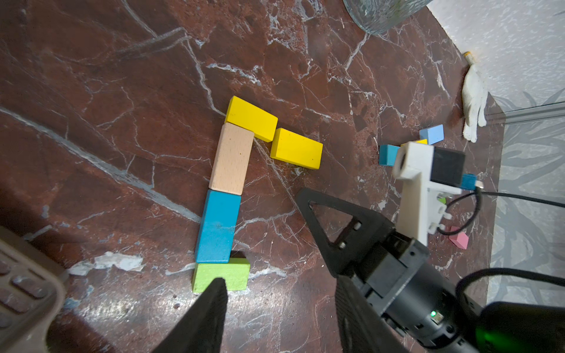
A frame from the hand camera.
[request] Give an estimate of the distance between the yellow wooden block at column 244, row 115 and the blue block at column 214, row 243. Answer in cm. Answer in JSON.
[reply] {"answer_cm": 11.5}
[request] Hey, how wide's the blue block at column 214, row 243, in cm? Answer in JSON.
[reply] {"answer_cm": 3.0}
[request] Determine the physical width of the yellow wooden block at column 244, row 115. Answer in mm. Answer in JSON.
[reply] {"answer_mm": 24}
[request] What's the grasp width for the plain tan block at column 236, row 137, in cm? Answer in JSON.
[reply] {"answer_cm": 3.0}
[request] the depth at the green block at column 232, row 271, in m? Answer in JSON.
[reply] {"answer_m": 0.189}
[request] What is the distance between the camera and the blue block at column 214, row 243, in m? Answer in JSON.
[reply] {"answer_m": 0.179}
